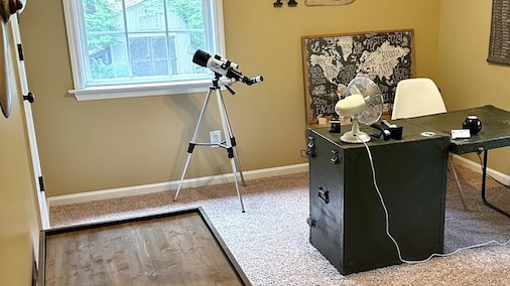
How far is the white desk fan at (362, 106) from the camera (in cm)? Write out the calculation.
Edges: (372, 80), (342, 142)
Actual size ≈ 36.4 cm
Size in pixels = √((372 − 342)² + (142 − 80)²) = 69 px
Focal length ≈ 580 px
Depth = focal length × actual size / size in pixels = 580 × 36.4 / 69 = 306.0 cm
